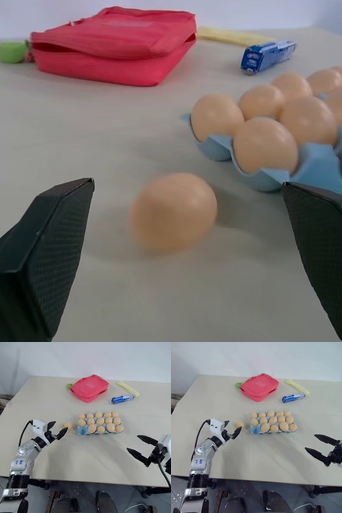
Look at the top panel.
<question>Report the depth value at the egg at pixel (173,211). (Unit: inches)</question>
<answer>5 inches.</answer>
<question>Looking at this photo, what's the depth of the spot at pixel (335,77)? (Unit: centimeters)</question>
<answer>28 centimeters.</answer>
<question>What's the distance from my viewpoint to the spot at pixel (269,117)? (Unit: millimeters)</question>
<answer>212 millimeters.</answer>
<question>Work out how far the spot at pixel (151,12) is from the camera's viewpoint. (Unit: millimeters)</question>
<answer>510 millimeters.</answer>
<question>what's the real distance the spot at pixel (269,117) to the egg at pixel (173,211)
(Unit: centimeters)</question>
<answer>12 centimeters.</answer>
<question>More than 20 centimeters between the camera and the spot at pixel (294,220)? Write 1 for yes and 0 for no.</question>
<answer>0</answer>
